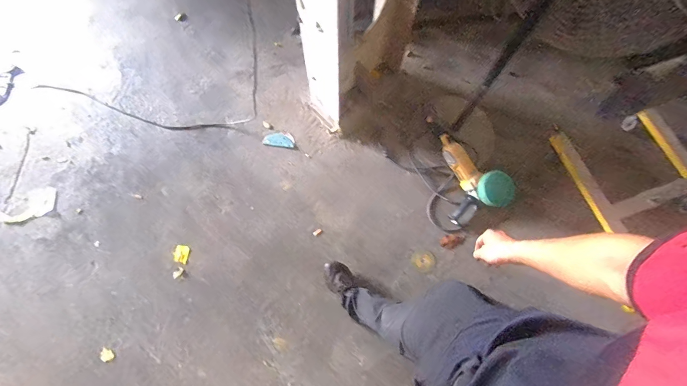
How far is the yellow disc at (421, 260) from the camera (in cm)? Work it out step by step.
Edge pixels: (411, 261), (435, 261)
Physical size ≈ 10.8 cm
Apparent size = 435 - 411 = 24 px
Focal length ≈ 320 px
Depth = focal length * physical size / apparent size = 320 * 10.8 / 24 = 144.0 cm
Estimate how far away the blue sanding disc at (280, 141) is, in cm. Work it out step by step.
Edge pixels: (262, 139), (295, 143)
Physical size ≈ 15.8 cm
Apparent size = sqrt((295 - 262)^2 + (143 - 139)^2) = 33 px
Depth = focal length * physical size / apparent size = 320 * 15.8 / 33 = 153.2 cm
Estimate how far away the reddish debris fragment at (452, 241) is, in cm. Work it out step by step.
Edge pixels: (439, 242), (465, 239)
Physical size ≈ 11.6 cm
Apparent size = sqrt((465 - 439)^2 + (242 - 239)^2) = 26 px
Depth = focal length * physical size / apparent size = 320 * 11.6 / 26 = 142.8 cm
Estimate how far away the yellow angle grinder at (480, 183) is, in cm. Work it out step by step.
Edge pixels: (458, 142), (458, 226)
Physical size ≈ 37.1 cm
Apparent size = 226 - 142 = 84 px
Depth = focal length * physical size / apparent size = 320 * 37.1 / 84 = 141.3 cm
